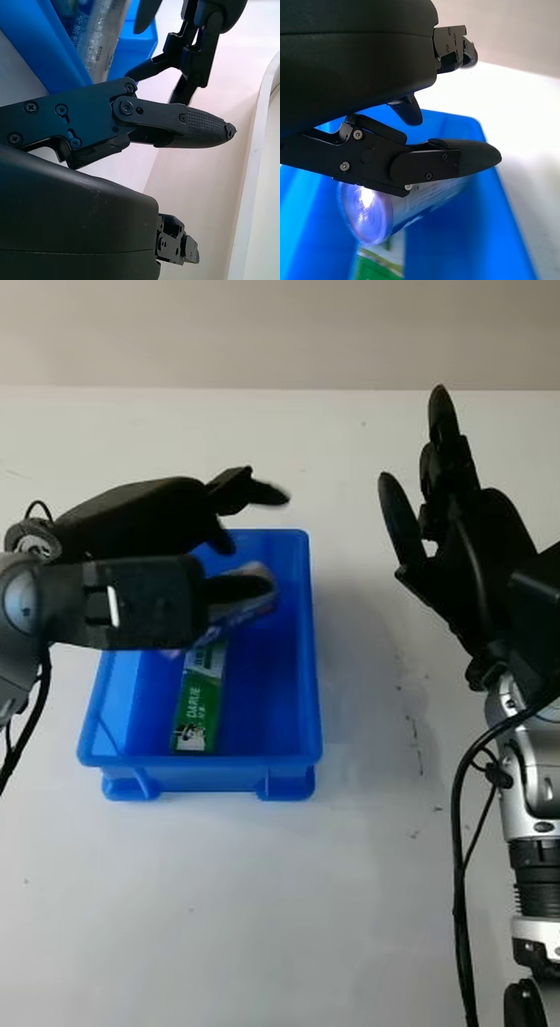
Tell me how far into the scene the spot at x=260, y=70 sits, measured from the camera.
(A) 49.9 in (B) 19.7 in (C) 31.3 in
B
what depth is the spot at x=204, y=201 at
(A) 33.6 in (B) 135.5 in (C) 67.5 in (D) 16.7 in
D
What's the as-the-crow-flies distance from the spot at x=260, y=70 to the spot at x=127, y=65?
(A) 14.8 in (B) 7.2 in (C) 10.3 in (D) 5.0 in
A
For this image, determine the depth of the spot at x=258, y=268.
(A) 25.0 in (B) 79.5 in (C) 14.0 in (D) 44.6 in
C
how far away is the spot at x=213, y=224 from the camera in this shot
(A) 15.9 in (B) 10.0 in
A
